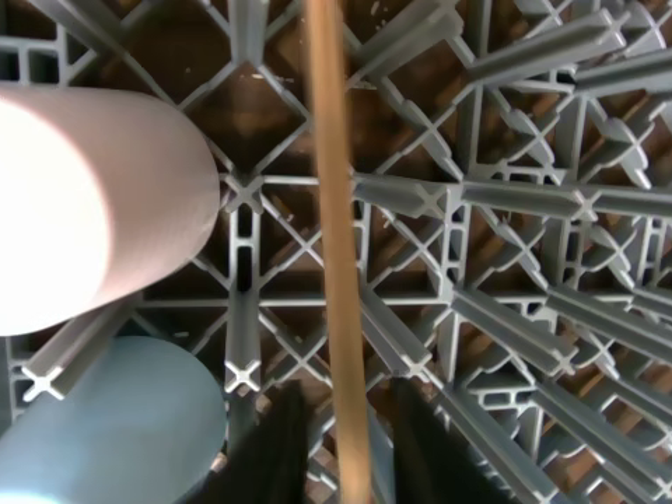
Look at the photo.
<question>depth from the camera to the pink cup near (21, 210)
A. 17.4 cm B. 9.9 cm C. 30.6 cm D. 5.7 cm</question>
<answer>B.</answer>
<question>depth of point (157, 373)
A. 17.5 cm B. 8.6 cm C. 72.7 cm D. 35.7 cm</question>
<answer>A.</answer>
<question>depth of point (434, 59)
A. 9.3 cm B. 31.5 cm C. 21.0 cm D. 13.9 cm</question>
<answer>C.</answer>
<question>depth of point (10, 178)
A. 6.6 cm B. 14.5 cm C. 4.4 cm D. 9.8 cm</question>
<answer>D.</answer>
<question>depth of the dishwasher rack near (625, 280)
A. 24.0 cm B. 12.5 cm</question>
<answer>A.</answer>
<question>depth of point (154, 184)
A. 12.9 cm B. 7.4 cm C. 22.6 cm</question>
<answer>A.</answer>
